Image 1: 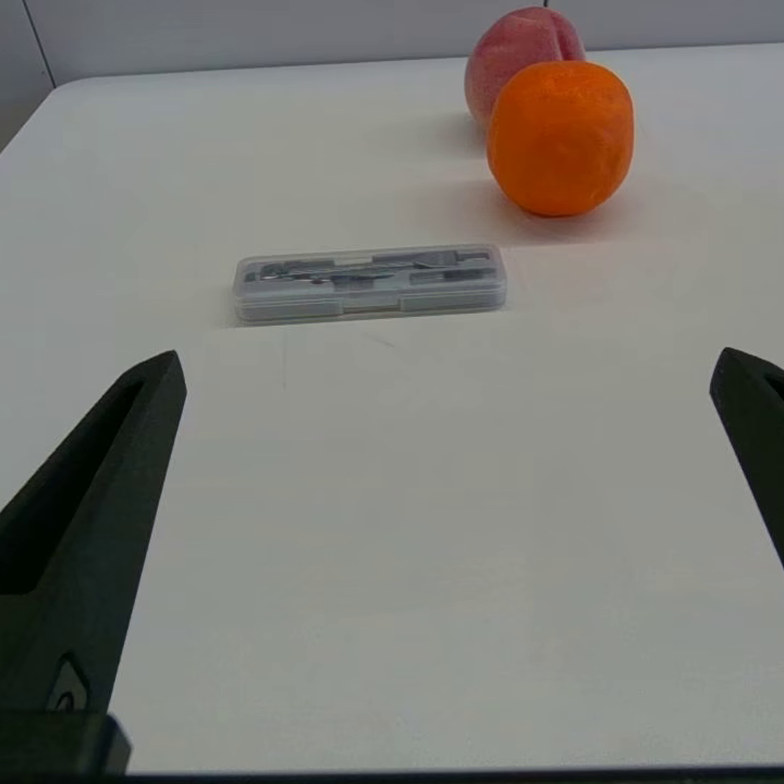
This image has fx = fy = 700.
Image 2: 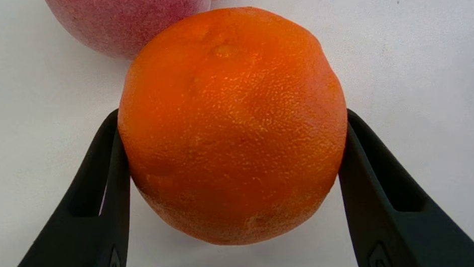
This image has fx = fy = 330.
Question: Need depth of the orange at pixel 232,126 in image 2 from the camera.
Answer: It's 7.8 centimeters away.

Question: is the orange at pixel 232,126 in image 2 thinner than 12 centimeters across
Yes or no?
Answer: yes

